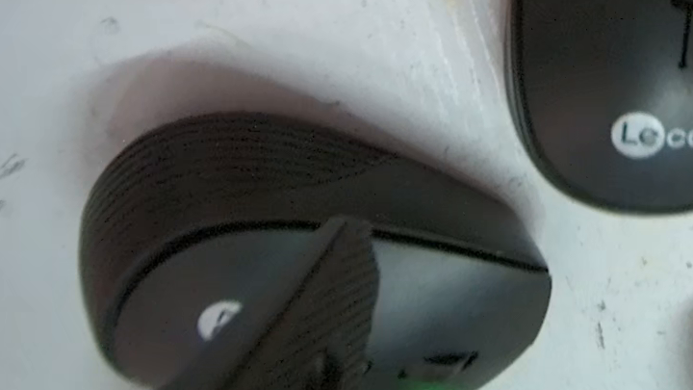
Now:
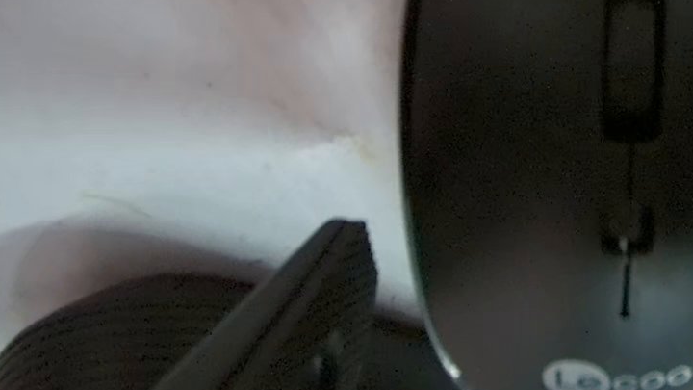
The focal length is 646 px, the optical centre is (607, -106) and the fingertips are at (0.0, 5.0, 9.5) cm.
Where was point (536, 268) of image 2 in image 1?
[616, 28]
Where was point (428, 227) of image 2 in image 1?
out of view
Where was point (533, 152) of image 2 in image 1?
out of view
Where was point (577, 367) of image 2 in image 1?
[641, 120]
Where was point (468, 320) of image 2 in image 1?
[555, 85]
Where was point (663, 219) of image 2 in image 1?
out of view
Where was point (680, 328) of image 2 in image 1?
out of view
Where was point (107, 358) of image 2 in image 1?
[205, 158]
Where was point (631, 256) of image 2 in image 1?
[691, 12]
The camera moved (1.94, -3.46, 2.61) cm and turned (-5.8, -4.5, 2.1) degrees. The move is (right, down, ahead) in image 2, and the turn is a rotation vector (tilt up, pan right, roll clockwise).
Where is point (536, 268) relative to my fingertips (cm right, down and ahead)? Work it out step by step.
Same point in image 1: (616, 28)
Lens distortion: small
With the camera's turn undone = (616, 28) rotated by (5.8, 4.5, -2.1) degrees = (670, -40)
Disparity in y = -40 - 268 = -308 px
Pixels from centre = -40 - (-106) = 66 px
Depth = (focal length · move down - pixels from centre · move ahead) / disparity = (646 · (-3.46) - 66 · 2.61) / (-308) = (-2235.16 - 172.26) / (-308) = -2407.42 / (-308) = 7.8 cm
Right of the camera ≈ -0.9 cm
Down from the camera ≈ 4.2 cm
From the fingertips = (right, down, depth) - fingertips = (-0.9, 4.2, 7.8) - (0.0, 5.0, 9.5) = (-0.9, -0.8, -1.7) cm
Between the fingers? maybe
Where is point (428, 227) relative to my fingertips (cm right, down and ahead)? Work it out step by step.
Same point in image 1: out of view, so can't triangulate
Depth by eye ≈ 8.4 cm
Right of the camera ≈ -2.3 cm
Down from the camera ≈ 4.1 cm
From the fingertips = (right, down, depth) - fingertips = (-2.3, 4.1, 8.4) - (0.0, 5.0, 9.5) = (-2.3, -0.9, -1.1) cm
Between the fingers? maybe
